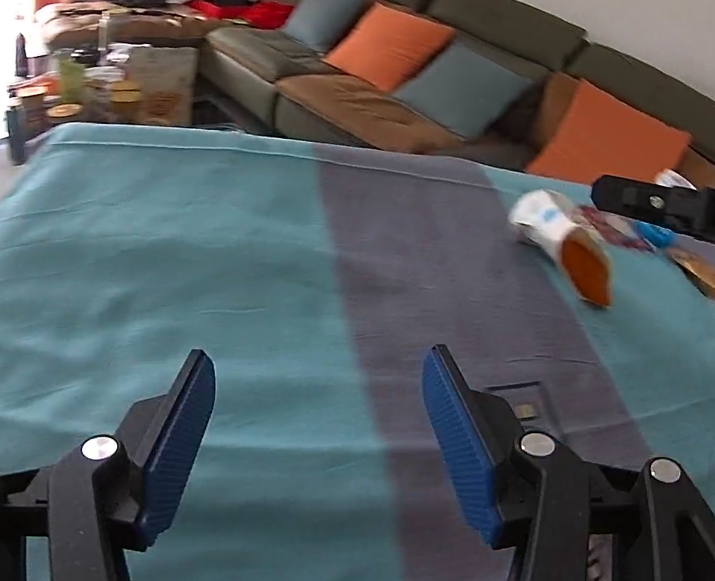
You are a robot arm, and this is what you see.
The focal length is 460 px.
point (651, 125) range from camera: 44.1 in.
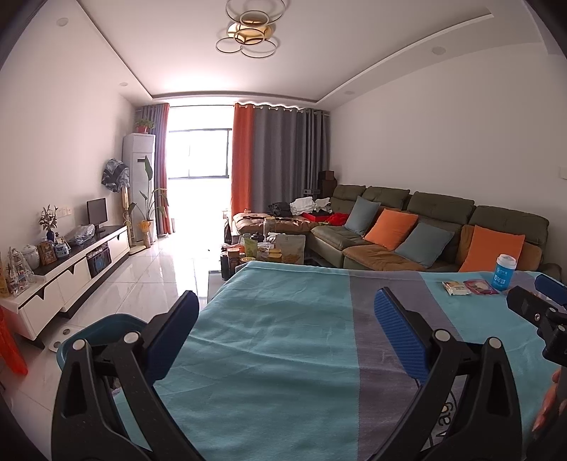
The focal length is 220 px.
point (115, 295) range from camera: 55.0 in.
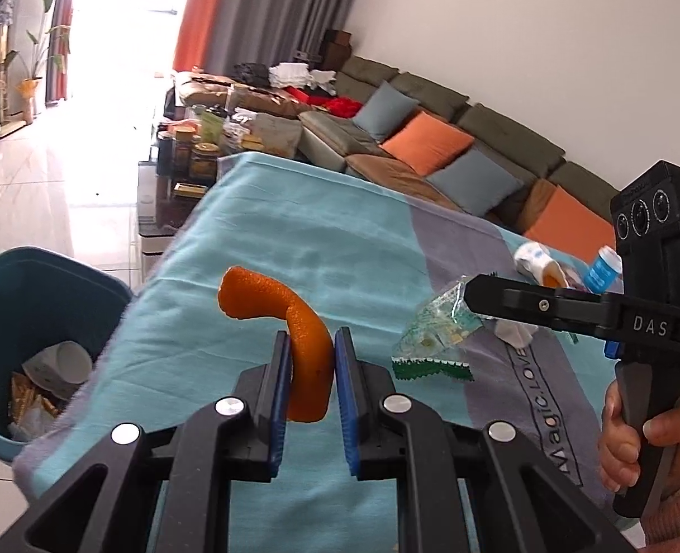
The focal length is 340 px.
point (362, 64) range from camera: 101.0 in.
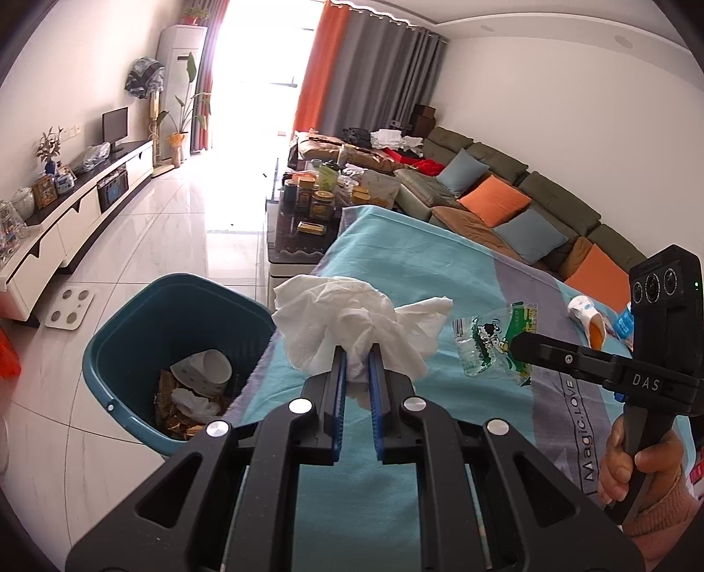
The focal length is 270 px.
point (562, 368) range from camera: 5.0 in.
